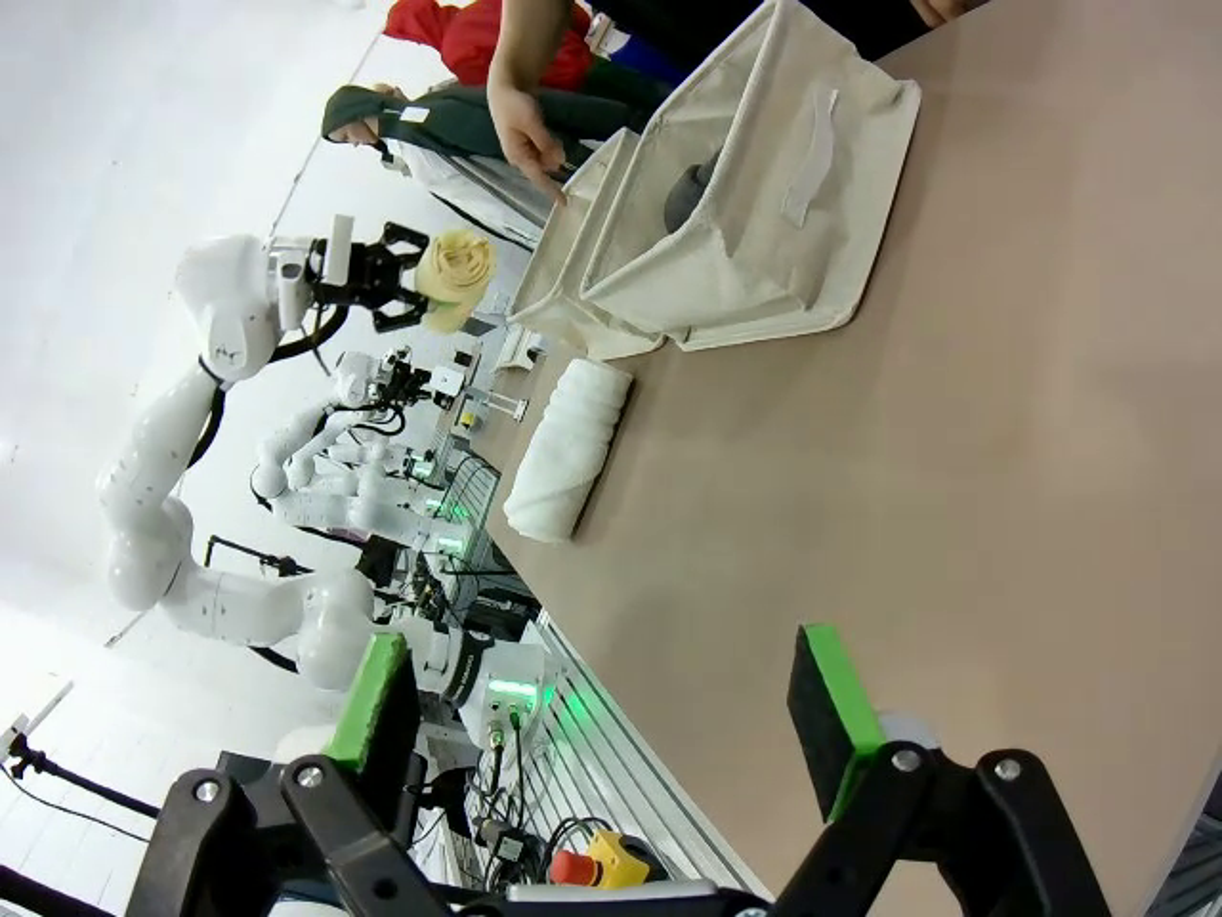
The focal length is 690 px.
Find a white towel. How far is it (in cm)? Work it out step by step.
Location: (569, 444)
Opposite edges: (528, 538), (606, 365)
Size in the image = √((606 - 528)² + (538 - 365)²) = 190 px
True size ≈ 20.9 cm
Distance from the camera = focal length × true size / size in the image = 690 × 20.9 / 190 = 75.9 cm
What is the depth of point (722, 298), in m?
0.470
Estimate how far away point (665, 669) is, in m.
0.497
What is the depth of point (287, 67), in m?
4.013
